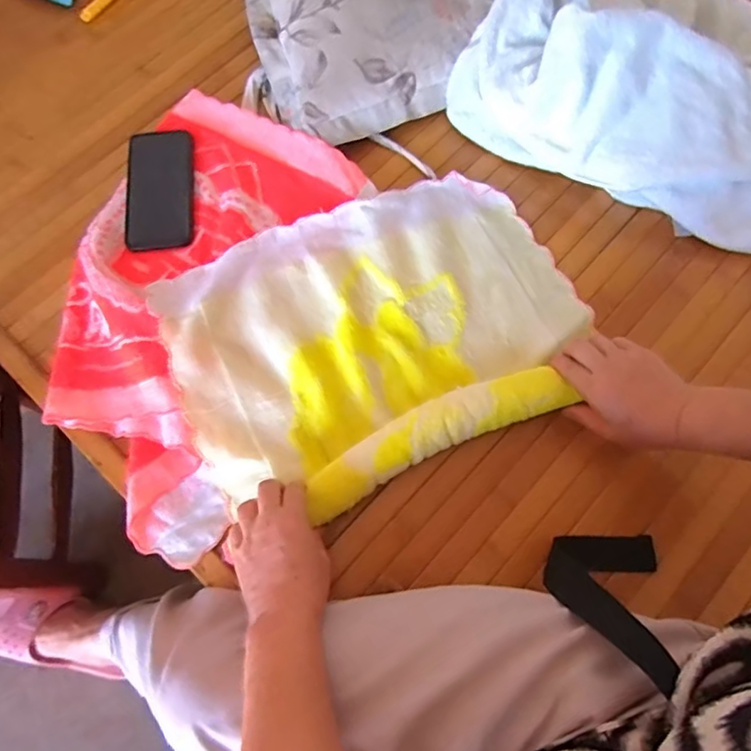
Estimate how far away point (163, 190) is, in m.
0.64
